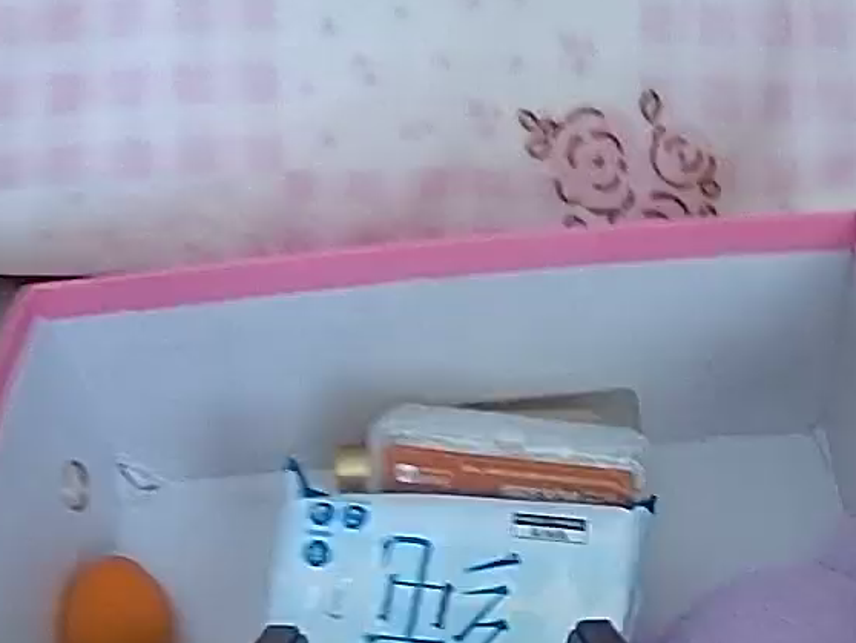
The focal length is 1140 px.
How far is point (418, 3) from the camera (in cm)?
43.3
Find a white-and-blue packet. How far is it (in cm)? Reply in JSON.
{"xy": [462, 594], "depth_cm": 33.6}
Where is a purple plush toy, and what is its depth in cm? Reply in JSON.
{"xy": [784, 640], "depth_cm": 32.5}
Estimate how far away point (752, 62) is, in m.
0.425
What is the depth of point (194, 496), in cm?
44.3
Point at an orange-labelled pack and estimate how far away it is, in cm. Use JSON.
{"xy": [508, 464], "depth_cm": 35.6}
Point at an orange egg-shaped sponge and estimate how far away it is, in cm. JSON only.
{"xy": [117, 620], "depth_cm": 37.5}
